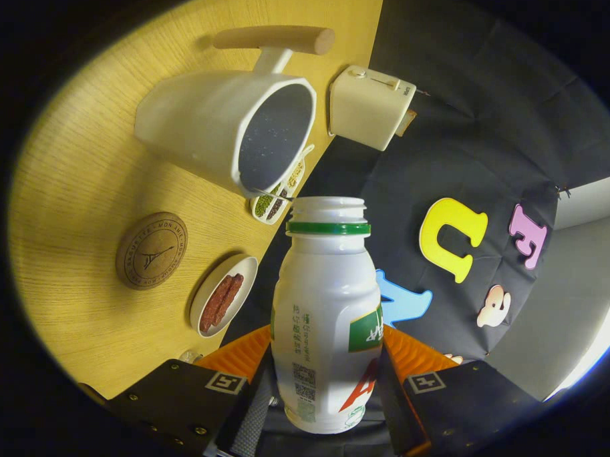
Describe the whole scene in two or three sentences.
A wide-angle view shows a gripper with orange and black fingers holding a white bottle. On one side is a wood-grain surface with a white container with a wooden handle, a round brown disc and a dish of reddish-brown food. On the other side is a dark cloth with colorful letter shapes and a cream box-shaped appliance.
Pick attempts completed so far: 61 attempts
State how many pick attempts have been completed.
61 attempts
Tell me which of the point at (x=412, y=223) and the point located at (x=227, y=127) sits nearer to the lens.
point located at (x=227, y=127)
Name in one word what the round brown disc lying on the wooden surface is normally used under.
Drinks
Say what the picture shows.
A gripper holds a white plastic bottle with a green neck ring near a white pitcher-like container, with a wooden surface and a dark cloth behind them.
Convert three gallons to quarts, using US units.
12 quarts
